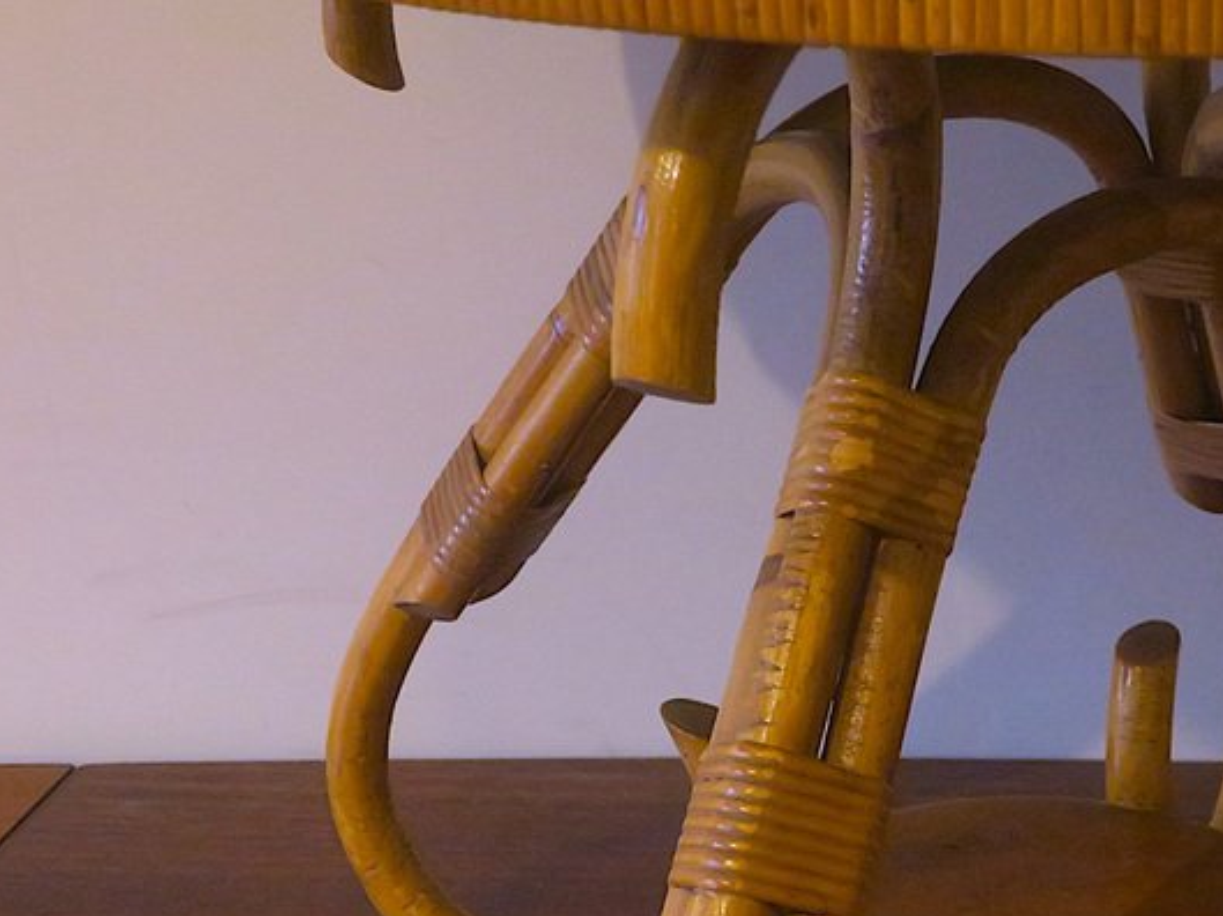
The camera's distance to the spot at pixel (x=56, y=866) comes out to 1.5 m.
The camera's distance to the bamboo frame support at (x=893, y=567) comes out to 1.0 m.
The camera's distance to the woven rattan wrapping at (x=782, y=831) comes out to 1.0 m.
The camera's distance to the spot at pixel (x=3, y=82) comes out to 1.4 m.
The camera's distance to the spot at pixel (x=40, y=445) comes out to 1.5 m.
